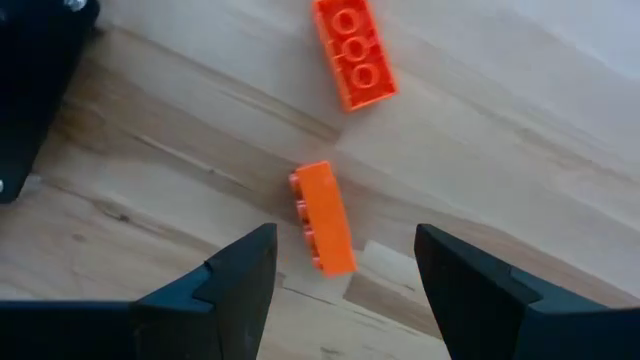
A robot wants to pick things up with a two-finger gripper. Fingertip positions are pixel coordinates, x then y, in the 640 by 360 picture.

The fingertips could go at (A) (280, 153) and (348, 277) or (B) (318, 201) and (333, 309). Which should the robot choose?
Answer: A

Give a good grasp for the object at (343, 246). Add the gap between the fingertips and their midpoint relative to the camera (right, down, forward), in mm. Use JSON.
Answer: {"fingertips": [[283, 224], [355, 203]], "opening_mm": 46, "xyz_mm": [-1, 19, 199]}

